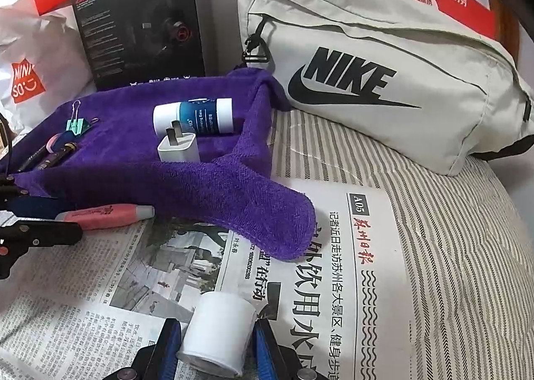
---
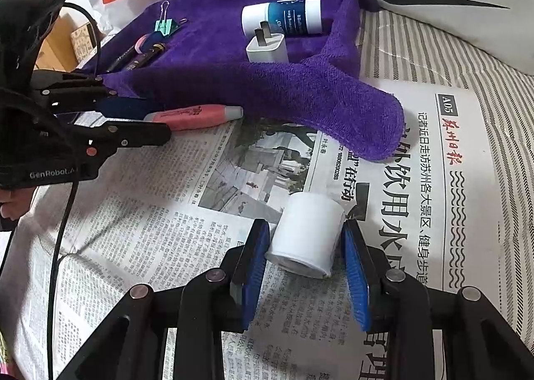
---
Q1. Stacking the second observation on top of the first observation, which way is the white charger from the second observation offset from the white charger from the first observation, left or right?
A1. Right

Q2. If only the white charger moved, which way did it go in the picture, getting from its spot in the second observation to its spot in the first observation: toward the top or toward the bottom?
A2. Toward the bottom

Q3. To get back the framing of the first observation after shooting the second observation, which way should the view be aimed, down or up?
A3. Up

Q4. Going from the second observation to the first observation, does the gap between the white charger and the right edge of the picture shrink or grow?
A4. Grow

